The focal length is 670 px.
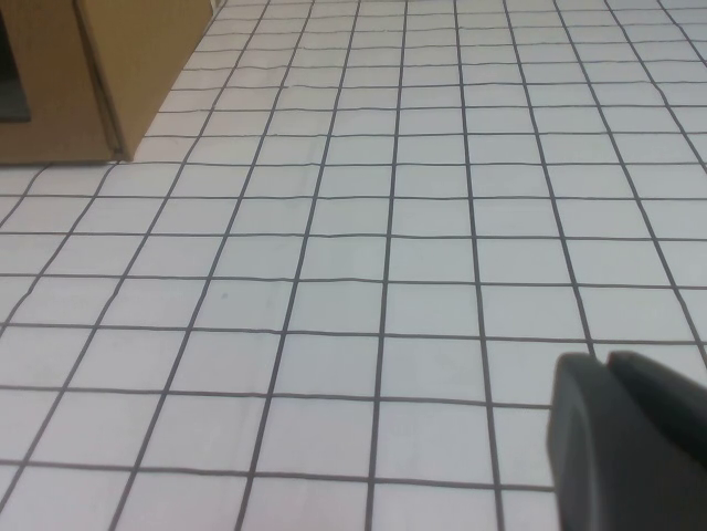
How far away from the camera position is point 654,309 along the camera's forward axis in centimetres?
32.4

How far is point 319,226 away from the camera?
15.52 inches

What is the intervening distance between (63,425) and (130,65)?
27.4 centimetres

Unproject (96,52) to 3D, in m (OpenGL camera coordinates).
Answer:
(-0.153, 0.136, -0.414)

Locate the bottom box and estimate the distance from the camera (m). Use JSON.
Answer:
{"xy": [123, 65], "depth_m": 0.453}

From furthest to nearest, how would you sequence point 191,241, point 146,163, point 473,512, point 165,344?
point 146,163 → point 191,241 → point 165,344 → point 473,512

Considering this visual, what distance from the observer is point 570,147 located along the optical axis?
445 millimetres

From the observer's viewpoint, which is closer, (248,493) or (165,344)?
(248,493)

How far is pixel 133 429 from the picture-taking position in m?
0.289

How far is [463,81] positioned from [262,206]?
21.7cm

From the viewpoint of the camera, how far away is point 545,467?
26.1 cm

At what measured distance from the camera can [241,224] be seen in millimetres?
401

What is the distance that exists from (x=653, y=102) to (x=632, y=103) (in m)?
0.015

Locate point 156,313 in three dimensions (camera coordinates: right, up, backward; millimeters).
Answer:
(-97, -21, -345)

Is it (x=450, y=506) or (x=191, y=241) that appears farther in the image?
(x=191, y=241)

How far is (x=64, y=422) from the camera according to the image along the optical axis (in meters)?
0.295

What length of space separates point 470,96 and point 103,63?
0.262 metres

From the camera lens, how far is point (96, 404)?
301 millimetres
